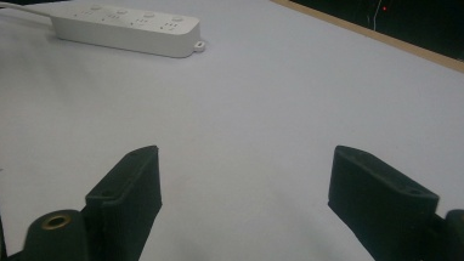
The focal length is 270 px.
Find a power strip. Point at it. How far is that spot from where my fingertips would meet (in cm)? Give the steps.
Where the fingertips would meet: pixel (236, 160), depth ≈ 11.2 cm
Power strip: pixel (147, 32), depth ≈ 32.5 cm
Ahead = object depth − fingertip depth = 32.5 − 11.2 = 21.3 cm
Right of the fingertips ≈ -9.3 cm
Down from the fingertips ≈ -14.7 cm
Distance = √(ahead² + right² + down²) = √(21.3² + (-9.3)² + (-14.7)²) = 27.5 cm
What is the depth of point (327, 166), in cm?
21.0
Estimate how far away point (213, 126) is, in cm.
24.1
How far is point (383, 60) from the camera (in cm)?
35.9
